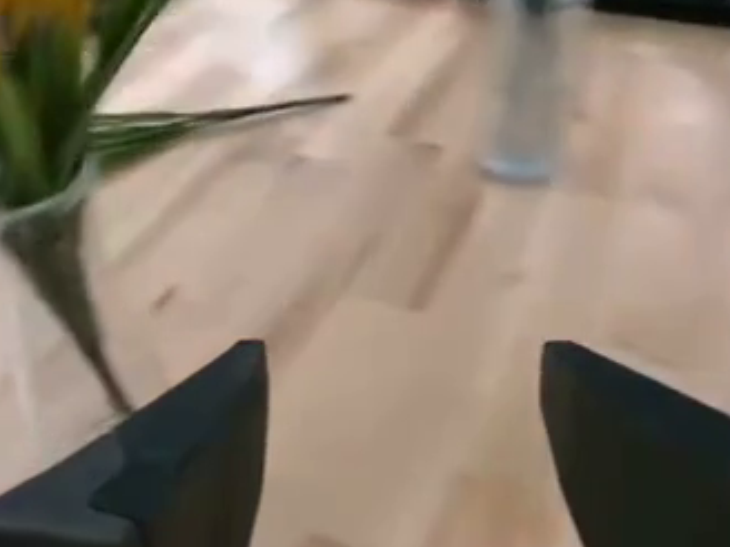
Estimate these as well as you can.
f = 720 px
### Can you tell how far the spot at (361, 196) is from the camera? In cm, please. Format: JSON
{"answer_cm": 44.7}

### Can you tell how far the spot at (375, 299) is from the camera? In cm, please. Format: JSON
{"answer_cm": 37.8}

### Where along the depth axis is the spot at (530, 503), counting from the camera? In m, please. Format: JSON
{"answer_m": 0.287}

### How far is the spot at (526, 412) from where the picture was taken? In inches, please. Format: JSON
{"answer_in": 12.7}

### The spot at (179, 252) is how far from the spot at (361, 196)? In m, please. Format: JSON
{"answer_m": 0.116}

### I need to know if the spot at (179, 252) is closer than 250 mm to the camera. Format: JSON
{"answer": false}

